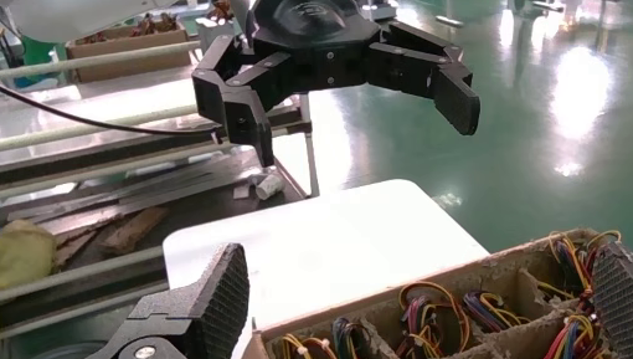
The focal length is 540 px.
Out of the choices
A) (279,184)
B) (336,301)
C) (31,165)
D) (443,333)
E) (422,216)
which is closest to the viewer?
(443,333)

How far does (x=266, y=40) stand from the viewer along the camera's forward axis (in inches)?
12.67

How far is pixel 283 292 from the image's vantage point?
0.95 m

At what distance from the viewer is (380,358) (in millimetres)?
475

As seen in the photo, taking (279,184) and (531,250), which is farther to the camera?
(279,184)

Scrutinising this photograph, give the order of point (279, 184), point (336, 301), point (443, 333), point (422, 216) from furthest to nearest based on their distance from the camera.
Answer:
point (279, 184) > point (422, 216) > point (336, 301) > point (443, 333)

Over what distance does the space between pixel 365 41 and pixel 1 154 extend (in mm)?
1287

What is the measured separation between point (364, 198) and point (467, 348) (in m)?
0.73

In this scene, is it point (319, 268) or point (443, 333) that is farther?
point (319, 268)

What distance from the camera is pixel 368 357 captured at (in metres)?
0.49

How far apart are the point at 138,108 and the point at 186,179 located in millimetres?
533

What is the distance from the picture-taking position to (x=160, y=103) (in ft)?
5.26

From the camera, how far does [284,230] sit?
1124 mm

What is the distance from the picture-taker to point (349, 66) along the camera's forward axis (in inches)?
12.94

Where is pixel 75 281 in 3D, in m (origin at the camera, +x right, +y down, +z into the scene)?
(-0.656, 0.283, 1.550)

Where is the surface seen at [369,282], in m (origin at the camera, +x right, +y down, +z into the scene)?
(0.094, 0.182, 0.941)

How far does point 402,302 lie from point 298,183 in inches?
50.14

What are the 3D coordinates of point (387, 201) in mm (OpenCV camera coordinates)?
(158, 50, 1181)

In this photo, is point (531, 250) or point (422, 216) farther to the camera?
point (422, 216)

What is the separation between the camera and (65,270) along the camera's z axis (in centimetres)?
161.3

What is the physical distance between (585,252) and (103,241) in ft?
4.95

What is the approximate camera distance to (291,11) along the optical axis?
330 mm

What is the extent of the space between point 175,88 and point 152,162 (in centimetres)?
37.3
